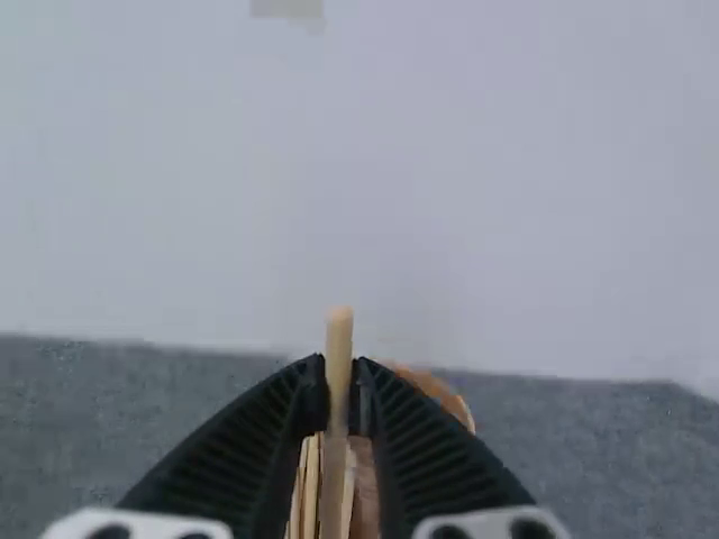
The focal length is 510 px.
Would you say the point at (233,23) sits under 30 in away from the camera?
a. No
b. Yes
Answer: b.
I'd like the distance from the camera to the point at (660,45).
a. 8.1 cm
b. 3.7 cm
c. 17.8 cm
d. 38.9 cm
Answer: d.
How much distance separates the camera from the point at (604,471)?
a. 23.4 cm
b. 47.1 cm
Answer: b.
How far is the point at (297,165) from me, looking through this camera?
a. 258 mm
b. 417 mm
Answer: b.
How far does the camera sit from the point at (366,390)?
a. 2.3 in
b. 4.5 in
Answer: b.
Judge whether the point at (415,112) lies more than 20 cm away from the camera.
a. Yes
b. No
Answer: a.
